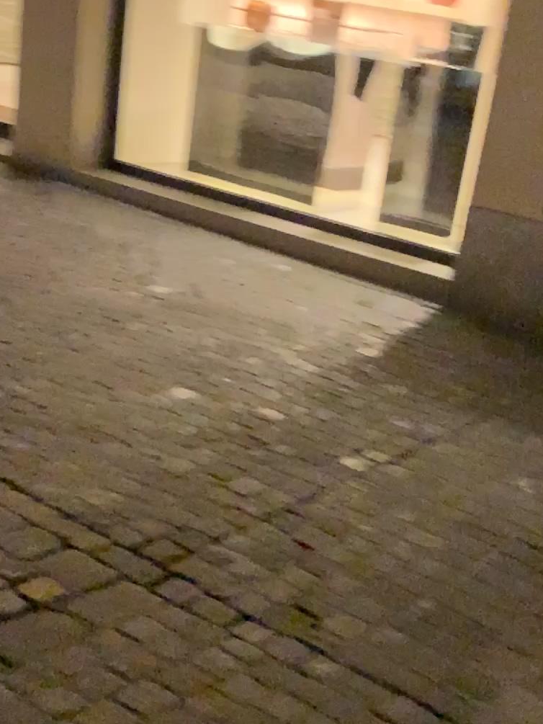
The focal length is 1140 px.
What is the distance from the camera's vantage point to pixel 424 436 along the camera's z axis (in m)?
3.77

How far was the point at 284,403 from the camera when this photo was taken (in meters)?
3.88

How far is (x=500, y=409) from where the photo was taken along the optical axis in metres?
4.10

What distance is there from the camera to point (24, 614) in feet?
8.03

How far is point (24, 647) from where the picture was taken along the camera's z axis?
2325 mm

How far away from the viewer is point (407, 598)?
275 cm

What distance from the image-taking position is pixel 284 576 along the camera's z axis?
9.13 feet

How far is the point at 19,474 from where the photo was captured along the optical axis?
311 centimetres

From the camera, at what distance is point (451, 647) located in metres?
2.57
